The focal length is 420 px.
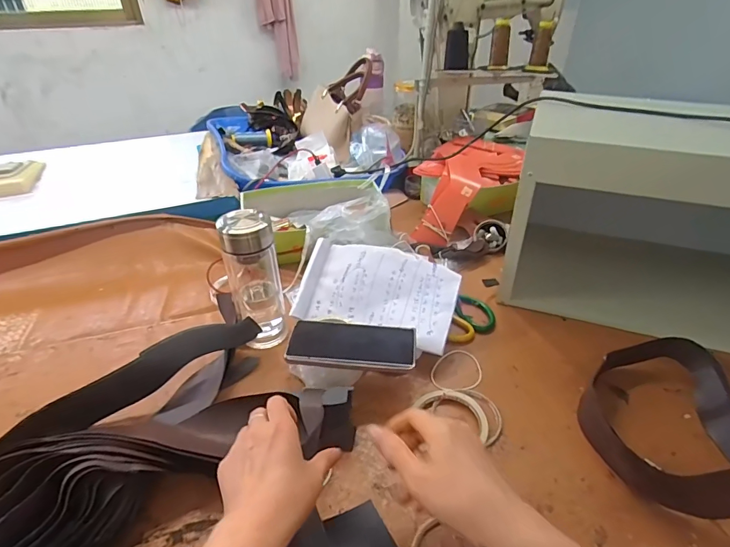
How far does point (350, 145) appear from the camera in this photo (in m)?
1.213

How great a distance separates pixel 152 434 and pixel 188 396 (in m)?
0.088

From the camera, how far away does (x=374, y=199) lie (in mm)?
753

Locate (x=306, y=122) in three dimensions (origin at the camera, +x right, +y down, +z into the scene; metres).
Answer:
(-0.189, -0.492, 1.379)

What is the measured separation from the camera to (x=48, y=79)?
191.9 centimetres

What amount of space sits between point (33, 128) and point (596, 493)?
249.1cm

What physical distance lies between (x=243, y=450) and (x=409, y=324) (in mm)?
300

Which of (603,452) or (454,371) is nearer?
(603,452)

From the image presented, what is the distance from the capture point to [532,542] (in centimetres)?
28.6

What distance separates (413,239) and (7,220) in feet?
2.742

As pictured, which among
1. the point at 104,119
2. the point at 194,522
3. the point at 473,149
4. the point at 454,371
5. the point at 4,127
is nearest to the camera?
the point at 194,522

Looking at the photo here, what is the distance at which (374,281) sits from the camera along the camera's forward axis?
2.103 ft

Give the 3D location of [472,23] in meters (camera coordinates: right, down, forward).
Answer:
(0.304, -0.703, 1.182)

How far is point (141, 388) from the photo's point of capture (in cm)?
53.8

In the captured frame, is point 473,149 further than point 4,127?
No

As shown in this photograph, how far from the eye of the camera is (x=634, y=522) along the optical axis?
1.352 ft

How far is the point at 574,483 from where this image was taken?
44.9 cm

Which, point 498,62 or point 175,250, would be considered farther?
point 498,62

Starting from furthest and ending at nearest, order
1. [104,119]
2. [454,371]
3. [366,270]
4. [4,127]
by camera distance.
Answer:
[104,119]
[4,127]
[366,270]
[454,371]

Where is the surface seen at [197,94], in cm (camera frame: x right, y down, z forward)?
(-84.6, -91.2, 216.7)

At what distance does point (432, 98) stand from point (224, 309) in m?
0.923

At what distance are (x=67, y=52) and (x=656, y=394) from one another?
8.076 feet

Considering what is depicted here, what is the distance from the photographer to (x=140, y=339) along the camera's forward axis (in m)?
0.651
